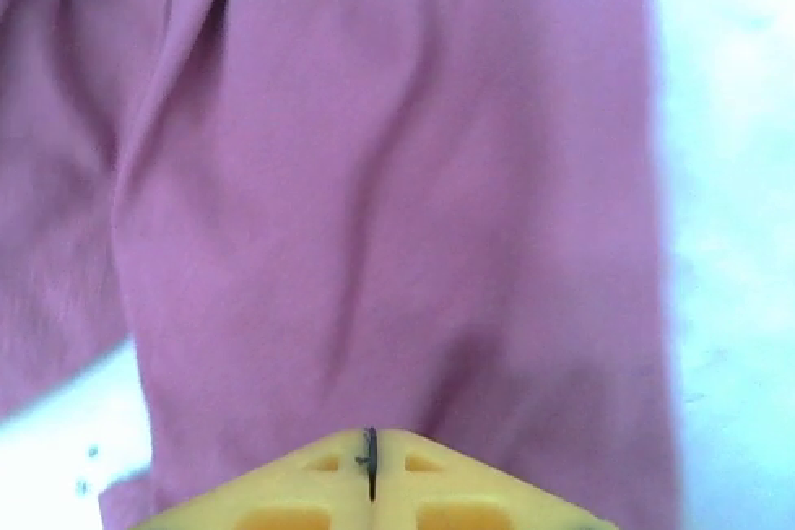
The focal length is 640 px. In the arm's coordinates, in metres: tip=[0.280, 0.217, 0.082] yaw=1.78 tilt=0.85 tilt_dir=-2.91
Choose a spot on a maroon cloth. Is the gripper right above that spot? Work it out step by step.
Maroon cloth: at (278, 103)
Spot straight below the gripper: (380, 476)
Offset right in the picture: about -0.032 m
Offset up in the picture: about 0.110 m
Picture right, in the arm's axes = (cos(yaw), sin(yaw)) = (cos(1.78), sin(1.78)) = (-0.208, 0.978)
Picture up, in the arm's axes = (-sin(yaw), cos(yaw)) = (-0.978, -0.208)
Move = offset right * picture right + offset up * picture up = -0.032 * (-0.208, 0.978) + 0.110 * (-0.978, -0.208) = (-0.101, -0.054) m
Target = tip + move = (0.280, 0.217) + (-0.101, -0.054) = (0.179, 0.163) m
Distance to move = sqrt((-0.101)^2 + (-0.054)^2) = 0.115 m
Lined up (within 0.02 m)? 0.115 >= 0.02, so no
